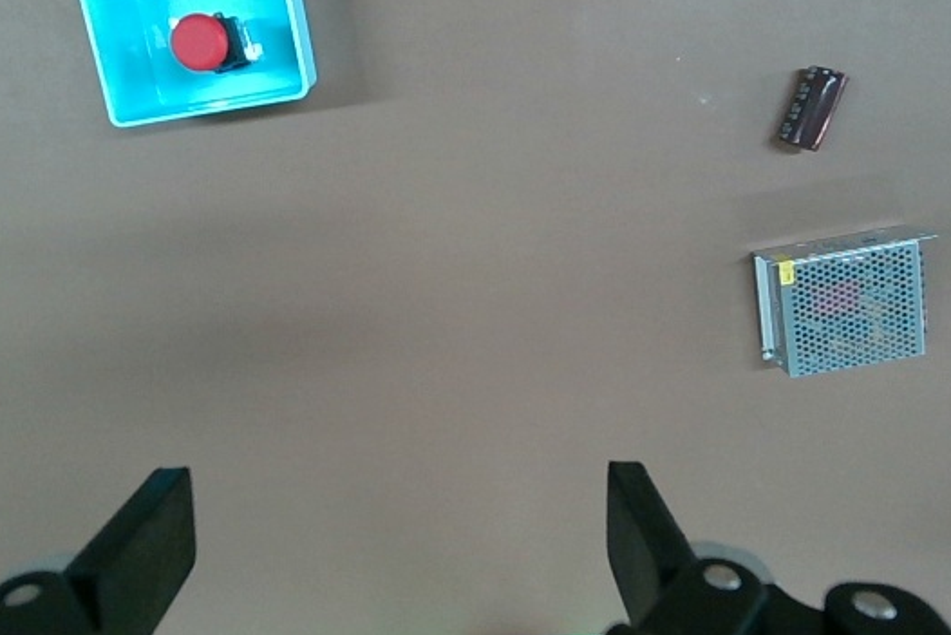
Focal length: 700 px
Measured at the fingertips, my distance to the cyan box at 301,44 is 38.0 centimetres.
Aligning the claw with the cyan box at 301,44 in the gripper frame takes 9.3 centimetres to the left and 15.2 centimetres up.
